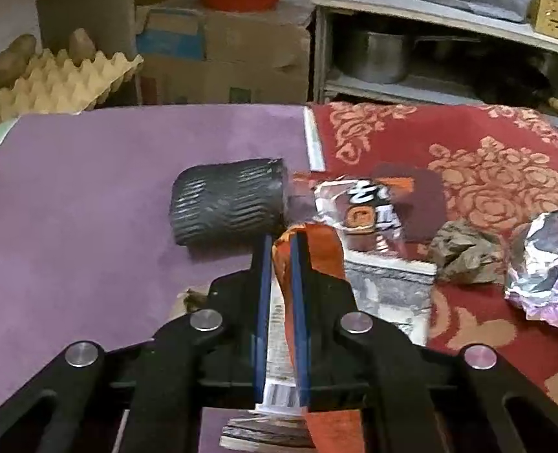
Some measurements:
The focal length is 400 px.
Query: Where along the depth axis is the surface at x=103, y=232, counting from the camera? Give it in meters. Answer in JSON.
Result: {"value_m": 0.287}
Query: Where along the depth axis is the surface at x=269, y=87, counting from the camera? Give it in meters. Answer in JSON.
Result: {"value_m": 0.689}
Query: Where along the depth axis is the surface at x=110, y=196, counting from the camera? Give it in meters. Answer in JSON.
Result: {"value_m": 0.316}
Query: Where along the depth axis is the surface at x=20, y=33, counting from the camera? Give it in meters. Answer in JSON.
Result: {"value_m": 0.653}
